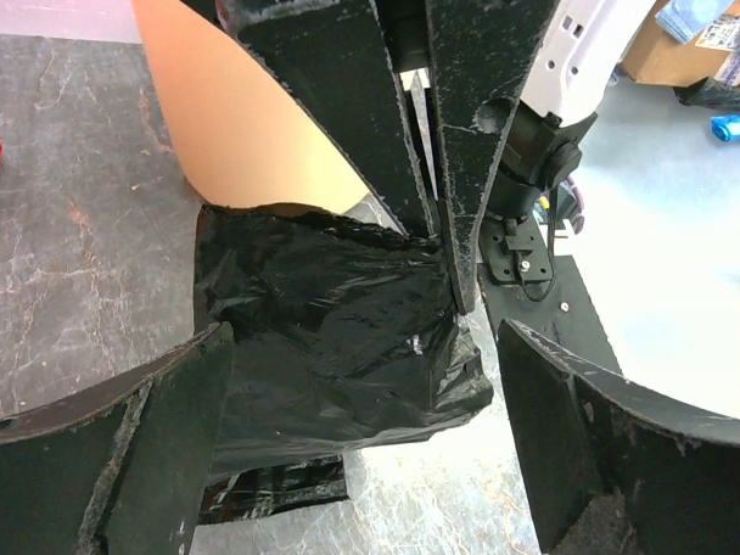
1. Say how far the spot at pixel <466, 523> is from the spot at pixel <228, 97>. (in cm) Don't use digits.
Thirty-five centimetres.
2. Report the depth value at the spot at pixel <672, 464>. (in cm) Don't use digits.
Six centimetres.
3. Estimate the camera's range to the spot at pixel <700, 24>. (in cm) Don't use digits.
Sixty centimetres.
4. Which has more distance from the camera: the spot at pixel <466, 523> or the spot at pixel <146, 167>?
The spot at pixel <146, 167>.
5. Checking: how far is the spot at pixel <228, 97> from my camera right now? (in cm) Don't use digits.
Thirty-two centimetres.
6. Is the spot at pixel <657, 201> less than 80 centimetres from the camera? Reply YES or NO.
YES.
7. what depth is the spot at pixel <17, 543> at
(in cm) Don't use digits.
Six centimetres.
